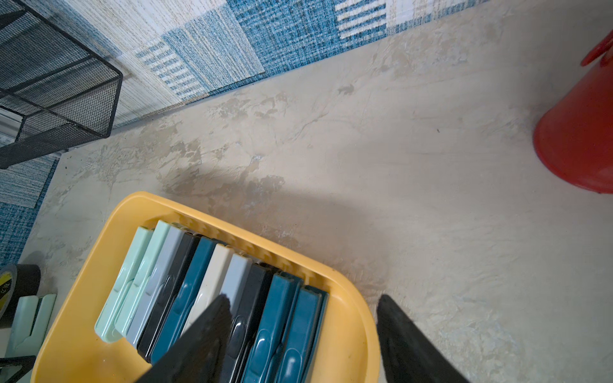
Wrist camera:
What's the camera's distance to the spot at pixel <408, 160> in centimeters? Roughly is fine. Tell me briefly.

I'd say 25 centimetres.

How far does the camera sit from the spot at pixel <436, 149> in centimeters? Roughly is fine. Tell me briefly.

Around 24 centimetres.

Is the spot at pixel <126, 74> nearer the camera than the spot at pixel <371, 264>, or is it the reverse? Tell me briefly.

The spot at pixel <371, 264> is closer to the camera.

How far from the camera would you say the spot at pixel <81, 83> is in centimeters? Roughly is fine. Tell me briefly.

The depth is 40 centimetres.

